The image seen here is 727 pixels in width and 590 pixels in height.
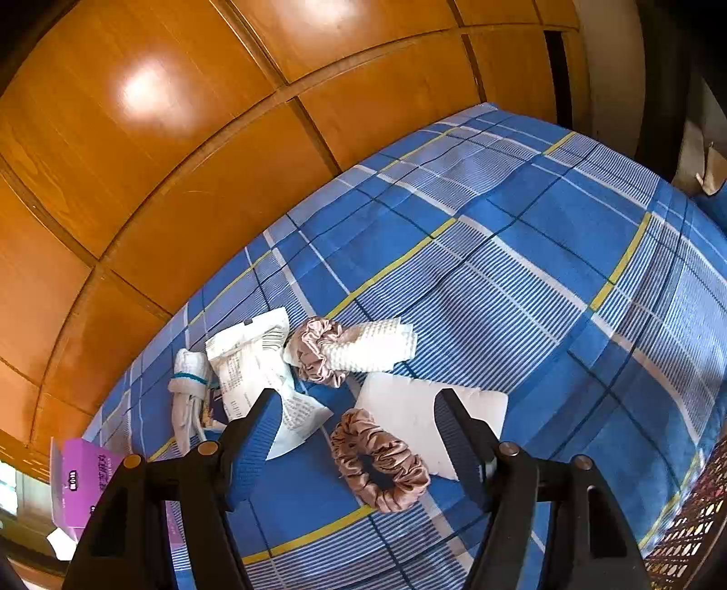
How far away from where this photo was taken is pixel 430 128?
381 millimetres

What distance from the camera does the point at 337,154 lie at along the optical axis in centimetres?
39.5

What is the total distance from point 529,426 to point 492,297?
0.10 meters

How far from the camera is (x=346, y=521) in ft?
0.50

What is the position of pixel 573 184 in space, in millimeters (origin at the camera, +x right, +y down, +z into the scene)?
(238, -147, 214)

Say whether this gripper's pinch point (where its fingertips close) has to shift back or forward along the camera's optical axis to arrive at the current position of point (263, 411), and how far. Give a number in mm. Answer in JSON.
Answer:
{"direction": "back", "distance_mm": 34}

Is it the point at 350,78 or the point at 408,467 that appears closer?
the point at 408,467

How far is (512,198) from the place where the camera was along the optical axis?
0.781 ft

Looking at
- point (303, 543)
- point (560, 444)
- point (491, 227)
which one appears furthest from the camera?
point (491, 227)

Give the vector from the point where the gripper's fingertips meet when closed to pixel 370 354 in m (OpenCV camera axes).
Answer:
(0.008, -0.012, 0.055)

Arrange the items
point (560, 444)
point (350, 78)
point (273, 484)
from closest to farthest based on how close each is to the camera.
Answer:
1. point (560, 444)
2. point (273, 484)
3. point (350, 78)

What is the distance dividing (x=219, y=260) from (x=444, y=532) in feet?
1.50

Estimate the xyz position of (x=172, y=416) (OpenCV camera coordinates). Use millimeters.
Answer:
(-194, 105, 234)

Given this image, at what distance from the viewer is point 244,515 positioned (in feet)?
0.59

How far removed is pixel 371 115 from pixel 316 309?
34.6cm

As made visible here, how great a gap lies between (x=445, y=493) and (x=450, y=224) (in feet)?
0.76

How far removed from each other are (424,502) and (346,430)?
2.73 inches

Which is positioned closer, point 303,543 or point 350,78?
point 303,543

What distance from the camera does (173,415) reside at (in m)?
0.23

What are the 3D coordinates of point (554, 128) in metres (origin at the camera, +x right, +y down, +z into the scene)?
(0.302, -0.289, 0.274)

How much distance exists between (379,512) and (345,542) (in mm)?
35

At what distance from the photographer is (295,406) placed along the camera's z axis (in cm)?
18.6

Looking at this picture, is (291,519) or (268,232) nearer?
(291,519)

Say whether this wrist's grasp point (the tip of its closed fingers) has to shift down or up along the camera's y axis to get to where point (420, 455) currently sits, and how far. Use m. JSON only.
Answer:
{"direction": "down", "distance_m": 0.045}

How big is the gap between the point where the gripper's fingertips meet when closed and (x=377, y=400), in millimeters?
52

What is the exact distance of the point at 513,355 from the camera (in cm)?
16.9

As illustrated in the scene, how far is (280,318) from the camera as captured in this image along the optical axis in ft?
0.76
